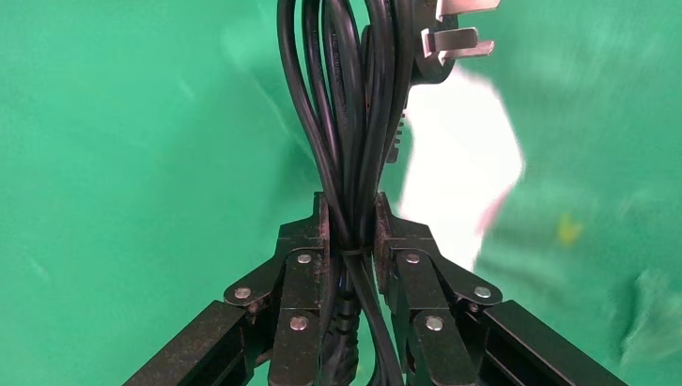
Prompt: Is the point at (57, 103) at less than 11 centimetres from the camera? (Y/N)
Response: N

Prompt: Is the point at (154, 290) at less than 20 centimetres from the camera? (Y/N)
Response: N

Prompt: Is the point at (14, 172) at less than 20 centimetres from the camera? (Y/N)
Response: N

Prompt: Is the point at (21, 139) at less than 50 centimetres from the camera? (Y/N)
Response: Y

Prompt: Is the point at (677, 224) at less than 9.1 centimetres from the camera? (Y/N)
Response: N

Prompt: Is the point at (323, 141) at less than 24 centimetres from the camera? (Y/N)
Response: Y

